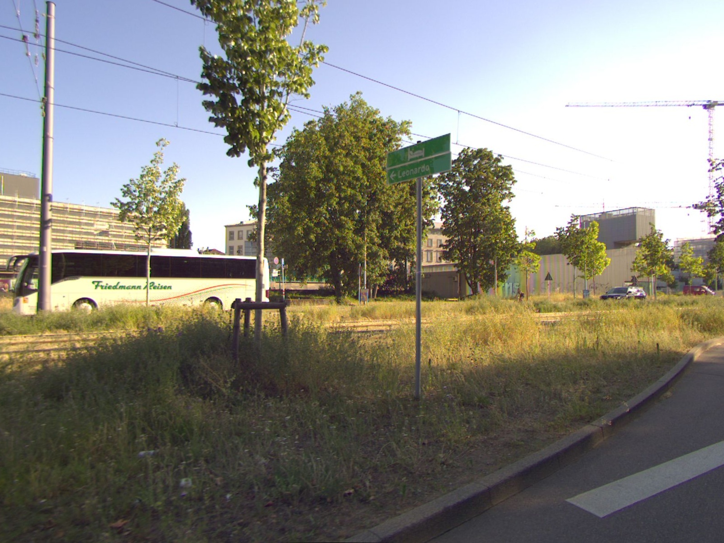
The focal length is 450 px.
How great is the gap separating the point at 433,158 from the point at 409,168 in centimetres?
33

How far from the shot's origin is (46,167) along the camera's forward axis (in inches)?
539

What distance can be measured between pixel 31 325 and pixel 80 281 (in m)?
10.4

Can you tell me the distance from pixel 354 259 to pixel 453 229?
22.8 metres

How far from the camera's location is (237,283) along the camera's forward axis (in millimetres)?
24717

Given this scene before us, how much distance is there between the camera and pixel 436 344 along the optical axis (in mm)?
8658

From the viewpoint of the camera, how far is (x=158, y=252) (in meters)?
22.5

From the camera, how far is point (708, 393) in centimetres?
632

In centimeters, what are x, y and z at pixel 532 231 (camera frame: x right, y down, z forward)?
(1846, -421, 4942)

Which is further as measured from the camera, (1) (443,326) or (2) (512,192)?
(2) (512,192)

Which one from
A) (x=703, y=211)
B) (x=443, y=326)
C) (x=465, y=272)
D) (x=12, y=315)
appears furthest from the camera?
(x=465, y=272)

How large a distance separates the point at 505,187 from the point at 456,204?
5.18 metres

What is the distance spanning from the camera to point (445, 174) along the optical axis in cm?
493

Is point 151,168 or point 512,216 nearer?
point 151,168

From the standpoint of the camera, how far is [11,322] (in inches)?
438

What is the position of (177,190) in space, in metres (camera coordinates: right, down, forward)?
(-6.84, -2.90, 16.22)

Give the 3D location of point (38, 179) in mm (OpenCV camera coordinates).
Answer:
(-10161, -2764, 13501)

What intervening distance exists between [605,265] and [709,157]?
55499 mm

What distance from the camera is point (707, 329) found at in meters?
13.6

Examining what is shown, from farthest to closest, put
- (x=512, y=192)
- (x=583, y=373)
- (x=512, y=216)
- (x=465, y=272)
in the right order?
(x=465, y=272) > (x=512, y=192) > (x=512, y=216) > (x=583, y=373)

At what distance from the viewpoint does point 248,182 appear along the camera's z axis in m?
5.72

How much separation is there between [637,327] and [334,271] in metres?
26.4

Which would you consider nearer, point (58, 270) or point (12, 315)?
point (12, 315)
